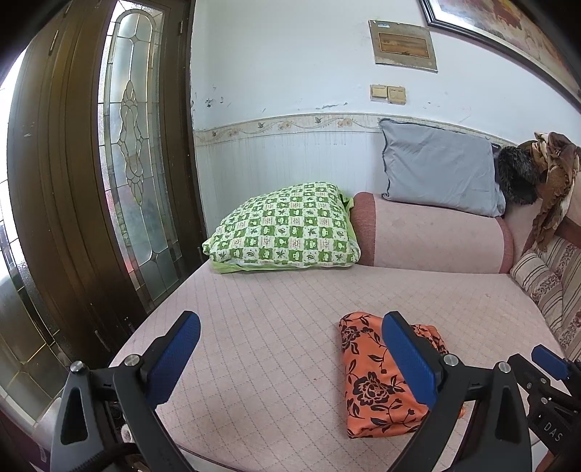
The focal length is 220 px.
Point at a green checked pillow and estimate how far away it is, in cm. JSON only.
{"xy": [297, 227], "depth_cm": 72.6}
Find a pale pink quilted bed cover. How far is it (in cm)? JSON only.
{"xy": [257, 399], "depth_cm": 33.9}
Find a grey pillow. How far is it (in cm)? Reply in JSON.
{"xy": [432, 166], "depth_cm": 74.9}
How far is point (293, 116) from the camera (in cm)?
95.8
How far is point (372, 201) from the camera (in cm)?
87.5
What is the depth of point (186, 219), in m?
1.13
